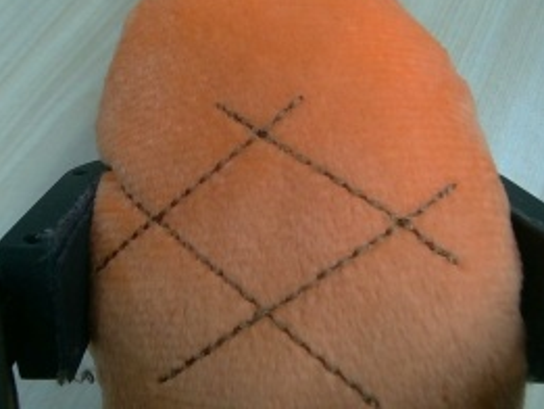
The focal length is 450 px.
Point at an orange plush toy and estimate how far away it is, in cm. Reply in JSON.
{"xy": [307, 259], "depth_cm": 6.2}
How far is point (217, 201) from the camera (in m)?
0.067
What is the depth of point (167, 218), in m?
0.069
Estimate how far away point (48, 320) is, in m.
0.067
